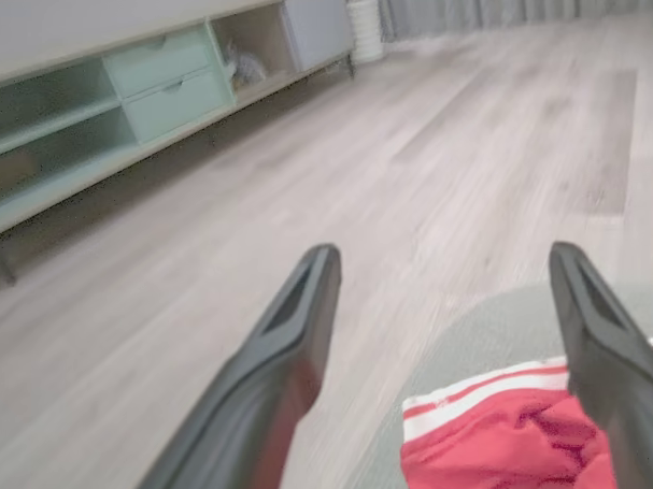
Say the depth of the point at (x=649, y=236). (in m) 0.95 m
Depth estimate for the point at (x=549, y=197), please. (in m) 1.20 m
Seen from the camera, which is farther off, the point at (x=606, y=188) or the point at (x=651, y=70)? The point at (x=651, y=70)
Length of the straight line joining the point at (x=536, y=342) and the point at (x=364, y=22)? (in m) 3.05 m
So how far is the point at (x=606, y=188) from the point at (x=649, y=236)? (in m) 0.24 m
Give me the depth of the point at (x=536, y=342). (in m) 0.31 m
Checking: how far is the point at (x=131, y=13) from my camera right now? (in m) 2.23 m
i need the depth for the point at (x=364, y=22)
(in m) 3.03 m
